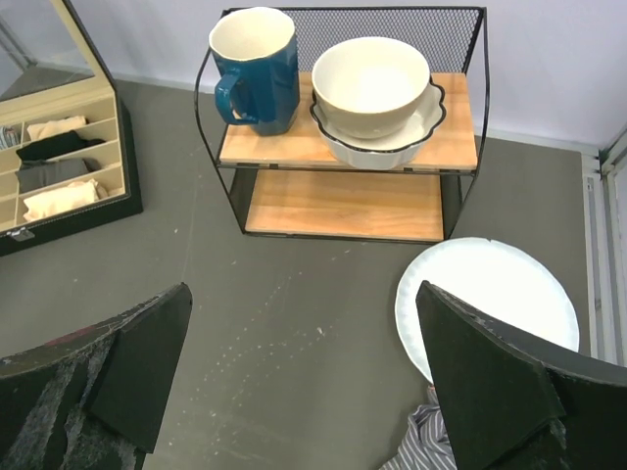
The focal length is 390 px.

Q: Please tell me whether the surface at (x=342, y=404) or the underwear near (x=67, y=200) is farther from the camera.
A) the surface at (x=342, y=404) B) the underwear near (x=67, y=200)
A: B)
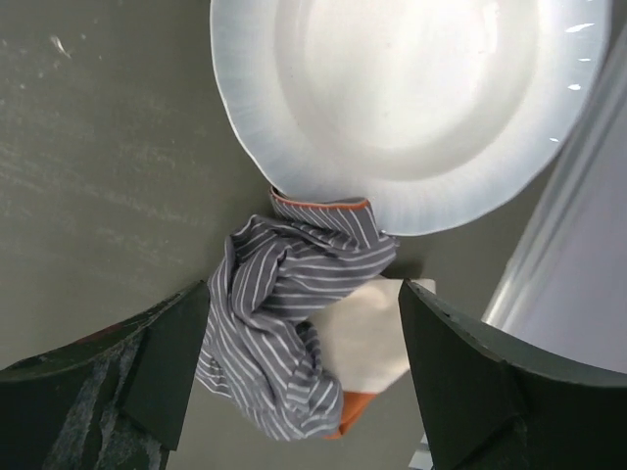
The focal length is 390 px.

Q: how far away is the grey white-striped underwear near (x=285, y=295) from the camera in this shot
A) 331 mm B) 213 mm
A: B)
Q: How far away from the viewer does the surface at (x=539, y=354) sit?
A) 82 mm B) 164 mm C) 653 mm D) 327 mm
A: A)
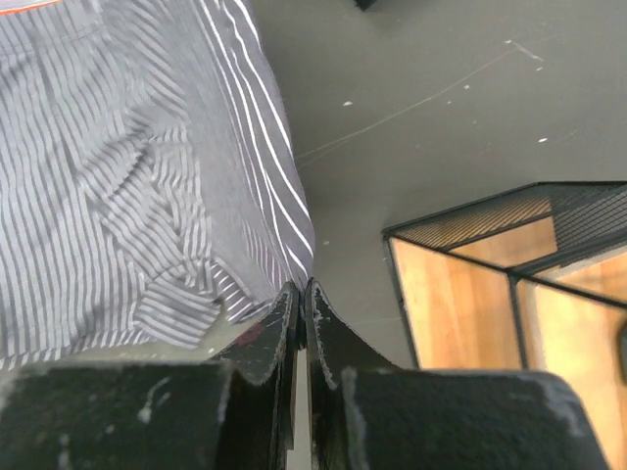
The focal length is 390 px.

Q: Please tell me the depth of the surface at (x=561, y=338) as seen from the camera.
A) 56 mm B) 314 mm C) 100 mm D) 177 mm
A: D)
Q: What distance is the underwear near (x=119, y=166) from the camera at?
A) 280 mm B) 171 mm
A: A)
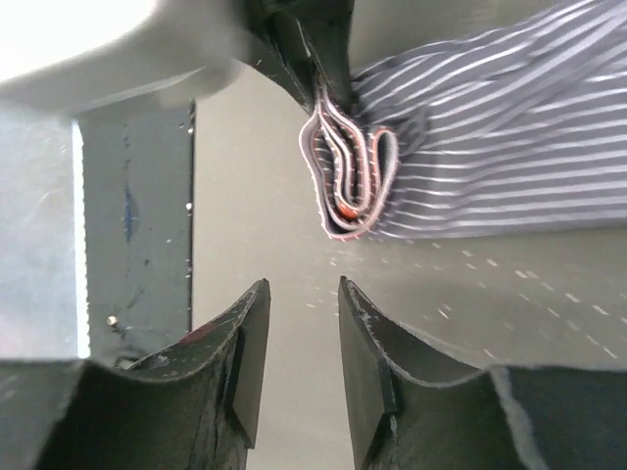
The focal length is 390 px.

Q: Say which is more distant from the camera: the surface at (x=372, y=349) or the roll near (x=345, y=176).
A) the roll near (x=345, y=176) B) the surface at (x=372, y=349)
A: A)
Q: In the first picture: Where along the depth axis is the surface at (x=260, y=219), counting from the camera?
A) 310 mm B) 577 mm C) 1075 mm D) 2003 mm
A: B)
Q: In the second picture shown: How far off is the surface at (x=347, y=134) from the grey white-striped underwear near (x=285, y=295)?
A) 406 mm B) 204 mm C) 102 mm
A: C)
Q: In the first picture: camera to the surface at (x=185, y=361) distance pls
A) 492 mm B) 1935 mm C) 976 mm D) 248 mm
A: A)
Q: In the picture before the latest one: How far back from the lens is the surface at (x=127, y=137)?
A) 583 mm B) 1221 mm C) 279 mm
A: C)
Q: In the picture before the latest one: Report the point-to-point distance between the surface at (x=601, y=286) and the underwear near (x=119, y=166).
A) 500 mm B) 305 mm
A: B)
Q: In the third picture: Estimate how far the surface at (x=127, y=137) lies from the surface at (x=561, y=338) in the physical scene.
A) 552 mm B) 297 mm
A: B)
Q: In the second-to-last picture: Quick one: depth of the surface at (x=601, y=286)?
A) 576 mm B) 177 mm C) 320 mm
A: B)
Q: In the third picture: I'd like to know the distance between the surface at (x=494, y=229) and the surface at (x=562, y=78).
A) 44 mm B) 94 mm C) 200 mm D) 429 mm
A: C)
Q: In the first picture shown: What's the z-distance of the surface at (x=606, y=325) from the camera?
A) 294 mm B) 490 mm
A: B)
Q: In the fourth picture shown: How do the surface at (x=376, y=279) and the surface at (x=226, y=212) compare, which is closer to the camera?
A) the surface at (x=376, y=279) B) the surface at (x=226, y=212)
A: A)
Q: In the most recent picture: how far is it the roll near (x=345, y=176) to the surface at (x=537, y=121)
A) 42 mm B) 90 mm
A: B)
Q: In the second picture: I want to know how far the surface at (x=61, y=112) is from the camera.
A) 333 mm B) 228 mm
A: B)
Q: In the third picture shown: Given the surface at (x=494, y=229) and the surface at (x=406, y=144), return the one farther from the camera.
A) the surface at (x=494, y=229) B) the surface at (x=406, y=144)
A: B)
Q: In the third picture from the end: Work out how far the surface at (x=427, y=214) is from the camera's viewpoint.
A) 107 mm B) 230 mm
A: B)
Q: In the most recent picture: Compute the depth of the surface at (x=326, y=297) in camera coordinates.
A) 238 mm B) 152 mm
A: A)
